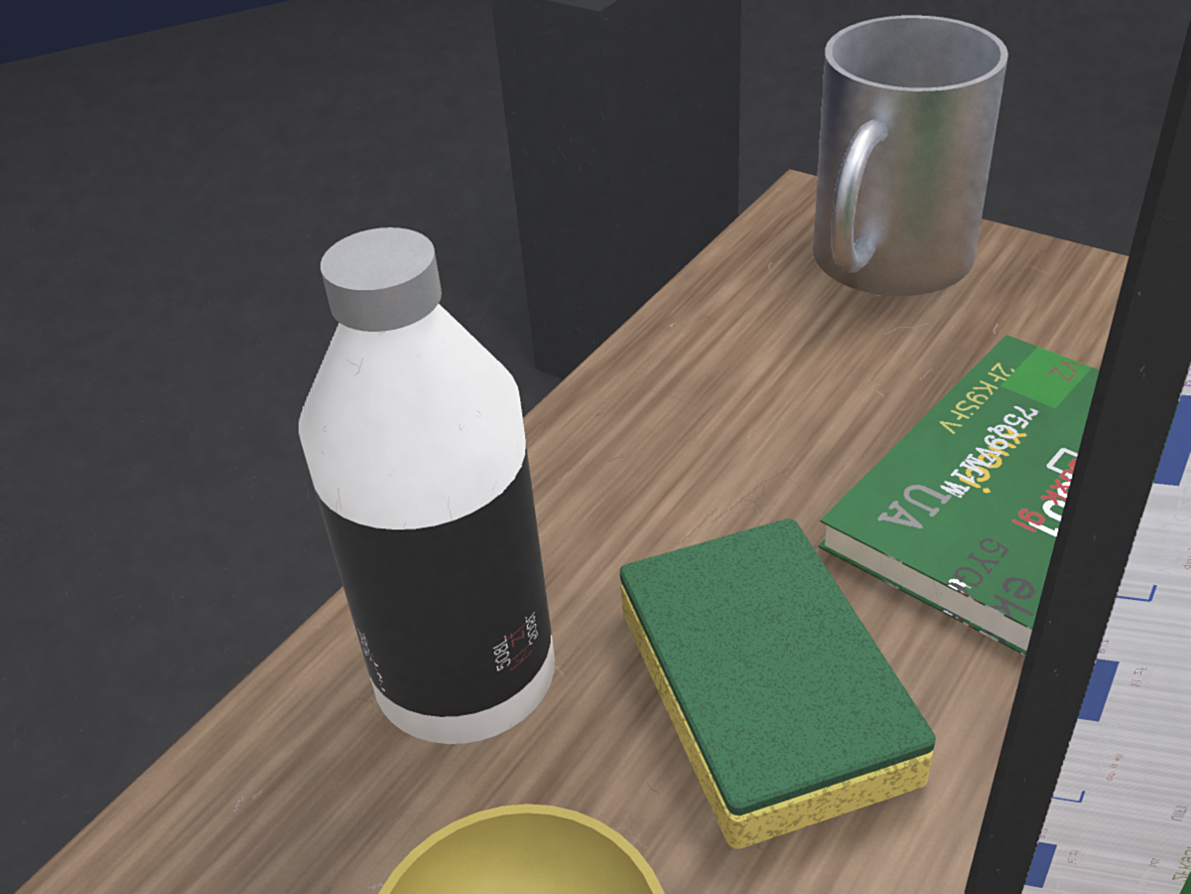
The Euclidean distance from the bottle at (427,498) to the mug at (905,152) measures 30.6 cm.
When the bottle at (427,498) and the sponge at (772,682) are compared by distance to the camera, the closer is the bottle.
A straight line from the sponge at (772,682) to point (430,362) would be 15.3 cm long.
